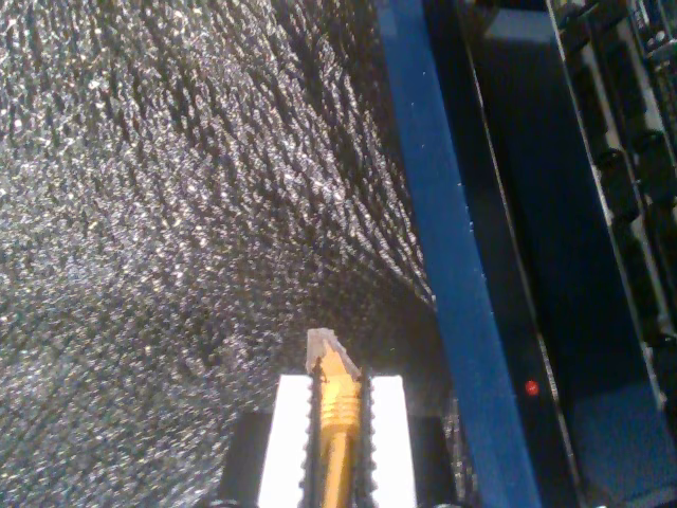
In terms of distance to the camera, between the spot at (335, 276) and the spot at (439, 33) the larger belongs to the spot at (439, 33).
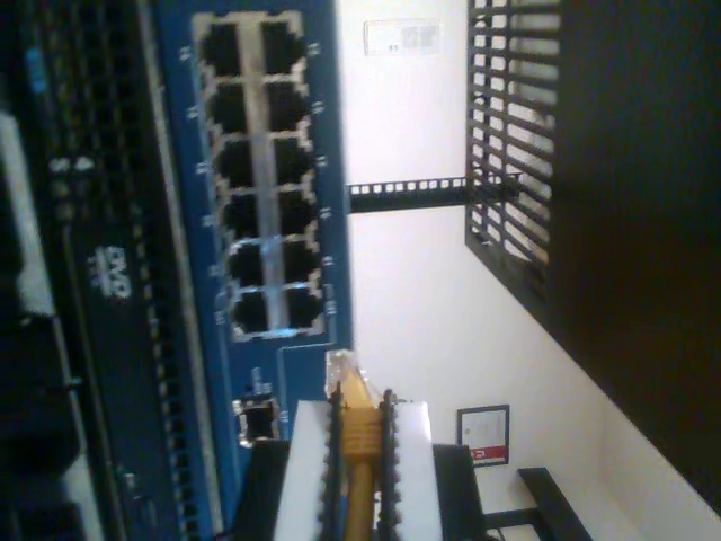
In terms of distance to the camera, between the spot at (702, 90) and the spot at (616, 86) the larger belongs to the spot at (616, 86).
